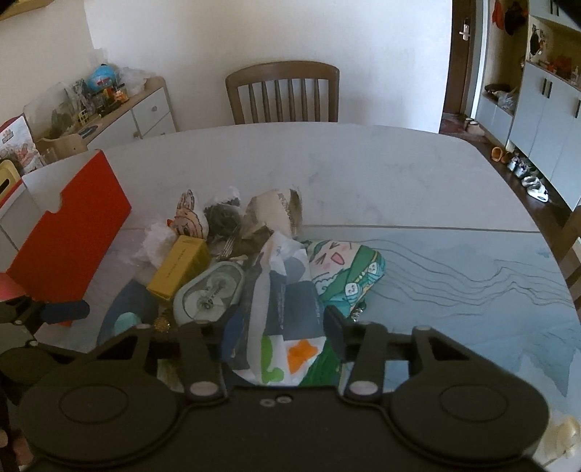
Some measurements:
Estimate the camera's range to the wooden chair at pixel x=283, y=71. 89.5 centimetres.
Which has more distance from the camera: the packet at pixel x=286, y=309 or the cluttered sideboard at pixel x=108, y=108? The cluttered sideboard.
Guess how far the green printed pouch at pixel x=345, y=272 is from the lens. 20.8 centimetres.
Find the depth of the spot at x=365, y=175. 35.8 centimetres.
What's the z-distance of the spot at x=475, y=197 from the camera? 31.2 centimetres.
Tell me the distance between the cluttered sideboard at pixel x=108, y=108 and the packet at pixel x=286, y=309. 105.9 centimetres.
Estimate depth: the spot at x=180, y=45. 85.7 centimetres.
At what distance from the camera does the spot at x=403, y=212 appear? 30.3 centimetres.
